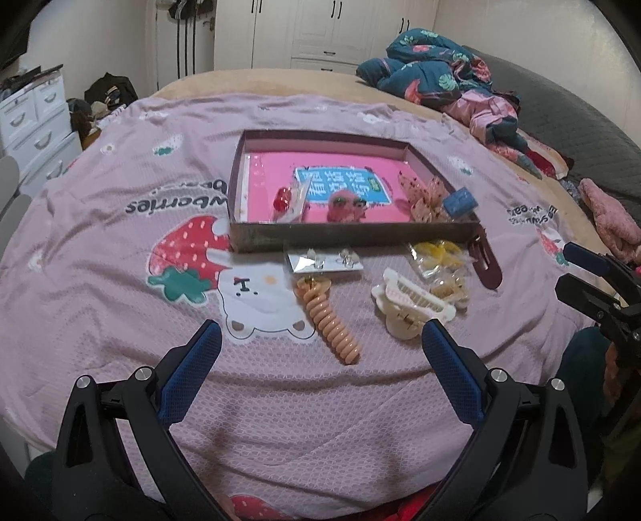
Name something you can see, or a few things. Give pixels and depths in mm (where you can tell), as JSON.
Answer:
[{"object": "pink floor", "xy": [257, 172], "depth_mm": 327}, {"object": "pink fuzzy clip", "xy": [344, 204], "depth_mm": 260}, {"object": "orange spiral tie", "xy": [331, 320]}, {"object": "earring card", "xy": [324, 260], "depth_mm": 221}]

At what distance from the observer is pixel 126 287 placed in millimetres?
171

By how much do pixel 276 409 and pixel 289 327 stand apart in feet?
0.212

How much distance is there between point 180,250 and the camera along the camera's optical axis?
0.216m

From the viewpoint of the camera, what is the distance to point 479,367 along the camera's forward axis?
0.227 feet

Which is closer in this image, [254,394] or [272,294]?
[254,394]

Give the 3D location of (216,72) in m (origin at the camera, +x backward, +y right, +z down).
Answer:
(-1.115, -0.644, -1.130)

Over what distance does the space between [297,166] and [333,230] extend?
17.1 cm

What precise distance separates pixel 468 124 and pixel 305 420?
50.10 inches

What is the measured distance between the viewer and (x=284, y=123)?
436 millimetres

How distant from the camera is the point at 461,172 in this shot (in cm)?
43.6

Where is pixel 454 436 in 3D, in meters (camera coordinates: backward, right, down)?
(-0.138, 0.110, 0.148)

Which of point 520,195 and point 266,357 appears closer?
point 266,357

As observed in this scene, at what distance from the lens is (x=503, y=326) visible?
0.206m

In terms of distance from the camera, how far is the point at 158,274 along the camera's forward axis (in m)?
0.188

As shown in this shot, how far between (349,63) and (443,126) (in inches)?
84.46

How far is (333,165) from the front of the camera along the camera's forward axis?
1.211 ft

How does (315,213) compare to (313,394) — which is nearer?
(313,394)
